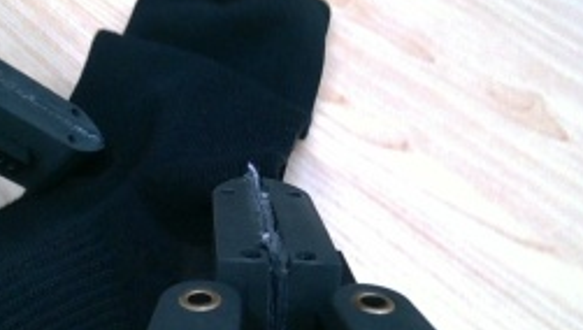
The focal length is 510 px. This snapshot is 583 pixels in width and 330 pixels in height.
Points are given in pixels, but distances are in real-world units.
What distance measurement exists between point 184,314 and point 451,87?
20.7 centimetres

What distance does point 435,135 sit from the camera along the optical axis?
0.223 metres

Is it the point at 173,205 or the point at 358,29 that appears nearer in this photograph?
the point at 173,205

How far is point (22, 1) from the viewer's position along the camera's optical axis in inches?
8.60

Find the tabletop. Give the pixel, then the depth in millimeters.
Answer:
(477, 135), 229 millimeters

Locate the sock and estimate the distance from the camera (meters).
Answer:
[73, 275], 0.106 meters

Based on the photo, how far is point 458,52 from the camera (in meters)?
0.263

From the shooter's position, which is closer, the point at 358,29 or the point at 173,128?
the point at 173,128

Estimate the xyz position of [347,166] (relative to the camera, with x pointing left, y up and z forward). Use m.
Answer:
(-0.021, -0.001, 0.202)

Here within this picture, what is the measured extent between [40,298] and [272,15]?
5.21 inches

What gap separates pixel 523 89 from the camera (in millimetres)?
256

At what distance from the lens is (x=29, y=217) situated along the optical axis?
0.124m

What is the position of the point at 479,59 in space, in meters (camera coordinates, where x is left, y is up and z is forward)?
(-0.089, 0.050, 0.263)

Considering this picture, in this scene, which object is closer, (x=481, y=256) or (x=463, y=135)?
(x=481, y=256)

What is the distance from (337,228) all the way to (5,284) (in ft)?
0.375

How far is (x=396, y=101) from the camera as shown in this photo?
0.231 metres

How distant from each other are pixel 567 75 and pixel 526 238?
10.9cm

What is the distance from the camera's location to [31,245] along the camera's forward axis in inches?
4.34

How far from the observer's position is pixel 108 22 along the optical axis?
0.222 metres
